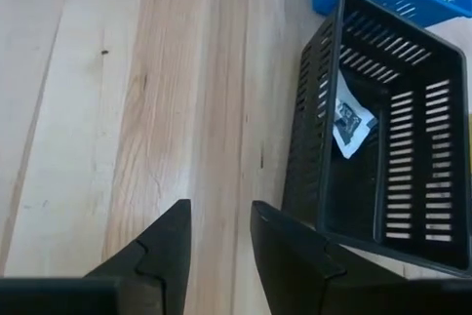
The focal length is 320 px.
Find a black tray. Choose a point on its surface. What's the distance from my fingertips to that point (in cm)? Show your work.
Where the fingertips would meet: at (222, 212), depth ≈ 10.9 cm
Black tray: at (386, 138), depth ≈ 24.5 cm
Ahead = object depth − fingertip depth = 24.5 − 10.9 = 13.6 cm
Right of the fingertips ≈ 14.1 cm
Down from the fingertips ≈ -3.4 cm
Total distance = √(ahead² + right² + down²) = √(13.6² + 14.1² + (-3.4)²) = 19.9 cm
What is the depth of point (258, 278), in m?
0.190
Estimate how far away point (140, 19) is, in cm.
19.9
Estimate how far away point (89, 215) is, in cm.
16.5
